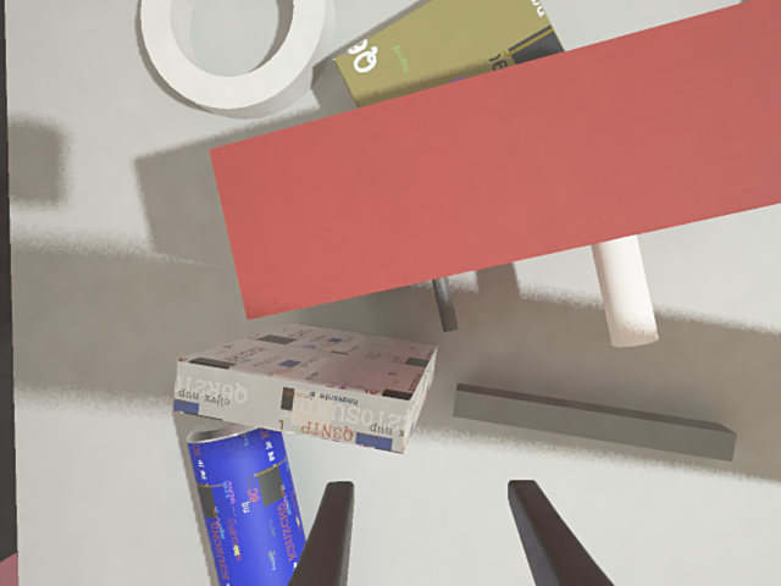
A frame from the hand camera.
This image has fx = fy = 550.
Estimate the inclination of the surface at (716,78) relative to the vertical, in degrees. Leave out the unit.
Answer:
90
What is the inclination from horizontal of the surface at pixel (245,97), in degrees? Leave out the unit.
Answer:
0
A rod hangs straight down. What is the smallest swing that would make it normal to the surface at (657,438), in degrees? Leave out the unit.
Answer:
0
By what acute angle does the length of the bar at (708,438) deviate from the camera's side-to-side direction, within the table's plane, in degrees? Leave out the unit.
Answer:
7
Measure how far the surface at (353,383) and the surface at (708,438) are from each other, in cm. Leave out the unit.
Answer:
21
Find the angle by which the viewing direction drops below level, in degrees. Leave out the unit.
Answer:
81
